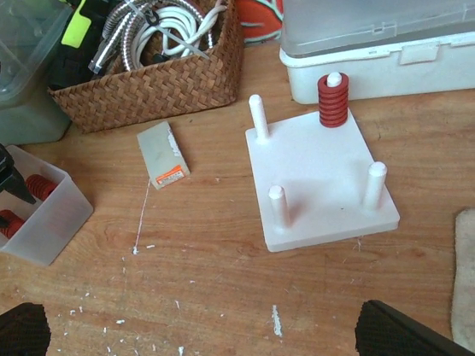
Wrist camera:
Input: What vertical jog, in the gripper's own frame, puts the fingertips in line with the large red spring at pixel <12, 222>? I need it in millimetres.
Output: 139 mm down
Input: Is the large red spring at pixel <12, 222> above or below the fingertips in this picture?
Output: above
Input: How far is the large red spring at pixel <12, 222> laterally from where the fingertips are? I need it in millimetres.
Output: 245 mm to the left
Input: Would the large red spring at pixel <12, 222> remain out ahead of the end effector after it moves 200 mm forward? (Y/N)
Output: Y
